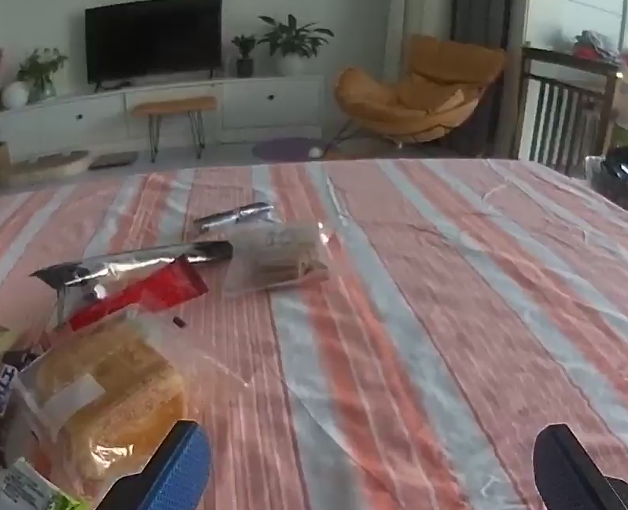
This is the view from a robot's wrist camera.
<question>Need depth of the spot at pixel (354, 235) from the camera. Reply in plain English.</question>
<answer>It's roughly 21.7 in from the lens.</answer>
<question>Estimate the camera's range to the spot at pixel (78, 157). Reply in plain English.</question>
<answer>Close to 107.1 in.</answer>
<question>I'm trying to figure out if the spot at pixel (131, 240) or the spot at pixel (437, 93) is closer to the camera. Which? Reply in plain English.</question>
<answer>The spot at pixel (131, 240), by the look of it.</answer>
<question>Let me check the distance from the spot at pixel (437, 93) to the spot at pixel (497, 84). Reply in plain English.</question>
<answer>I get 24.5 in.</answer>
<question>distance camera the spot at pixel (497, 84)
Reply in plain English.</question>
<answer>It's about 104.3 in away.</answer>
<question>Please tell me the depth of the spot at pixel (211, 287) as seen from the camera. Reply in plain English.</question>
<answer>Its depth is about 17.5 in.</answer>
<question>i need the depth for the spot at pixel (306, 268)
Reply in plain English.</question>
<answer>Estimated at 17.4 in.</answer>
